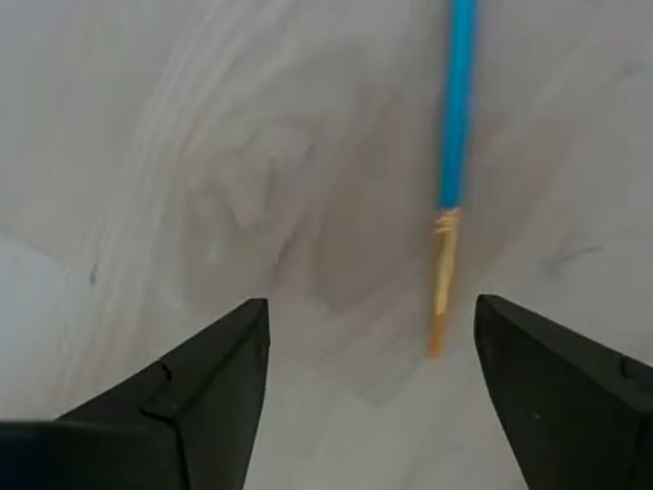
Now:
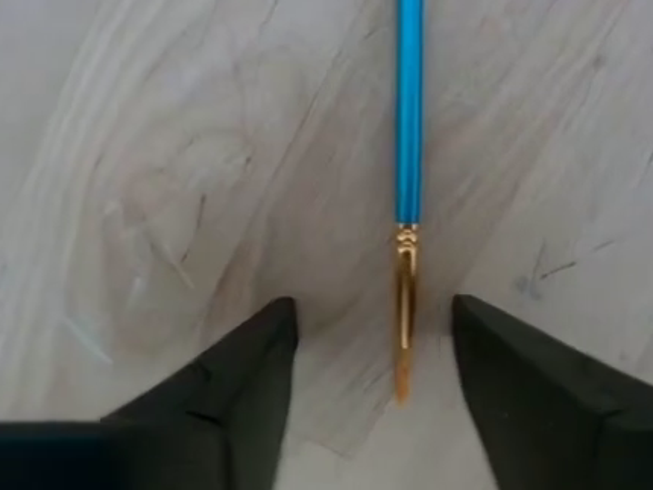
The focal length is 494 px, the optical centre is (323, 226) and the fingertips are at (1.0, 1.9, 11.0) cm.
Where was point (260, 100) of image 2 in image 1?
[326, 94]
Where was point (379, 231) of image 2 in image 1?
[424, 211]
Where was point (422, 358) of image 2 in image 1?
[455, 323]
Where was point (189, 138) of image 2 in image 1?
[263, 125]
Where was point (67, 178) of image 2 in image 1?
[160, 159]
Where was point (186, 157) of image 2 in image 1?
[260, 140]
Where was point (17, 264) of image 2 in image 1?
[113, 226]
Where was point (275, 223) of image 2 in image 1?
[333, 201]
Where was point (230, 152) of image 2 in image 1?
[298, 137]
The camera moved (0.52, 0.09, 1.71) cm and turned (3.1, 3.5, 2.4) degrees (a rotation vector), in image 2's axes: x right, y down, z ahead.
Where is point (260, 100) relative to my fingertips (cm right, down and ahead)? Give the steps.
Same point in image 1: (326, 94)
Lens distortion: small
With the camera's turn undone = (326, 94) rotated by (-3.1, -3.5, -2.4) degrees = (291, 123)
Disparity in x = 291 - 260 = 31 px
Pixels from centre = 291 - 323 = -32 px
Depth = (focal length * move right - pixels from centre * move ahead) / disparity = (494 * 0.52 - (-32) * 1.71) / 31 = (256.88 - (-54.72)) / 31 = 311.6 / 31 = 10.1 cm
Right of the camera = (x - centre x) * depth / focal length = (260 - 323) * 10.1 / 494 = -1.3 cm
Down from the camera = (y - centre y) * depth / focal length = (100 - 226) * 10.1 / 494 = -2.6 cm
From the fingertips = (right, down, depth) - fingertips = (-1.3, -2.6, 10.1) - (1.0, 1.9, 11.0) = (-2.3, -4.5, -0.9) cm
Between the fingers? no
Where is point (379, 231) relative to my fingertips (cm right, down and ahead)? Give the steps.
Same point in image 1: (424, 211)
Lens distortion: small
With the camera's turn undone = (424, 211) rotated by (-3.1, -3.5, -2.4) degrees = (393, 234)
Disparity in x = 393 - 379 = 14 px
Pixels from centre = 393 - 323 = 70 px
Depth = (focal length * move right - pixels from centre * move ahead) / disparity = (494 * 0.52 - 70 * 1.71) / 14 = (256.88 - 119.7) / 14 = 137.18 / 14 = 9.8 cm
Right of the camera = (x - centre x) * depth / focal length = (379 - 323) * 9.8 / 494 = 1.1 cm
Down from the camera = (y - centre y) * depth / focal length = (231 - 226) * 9.8 / 494 = 0.1 cm
From the fingertips = (right, down, depth) - fingertips = (1.1, 0.1, 9.8) - (1.0, 1.9, 11.0) = (0.1, -1.8, -1.2) cm
Between the fingers? no
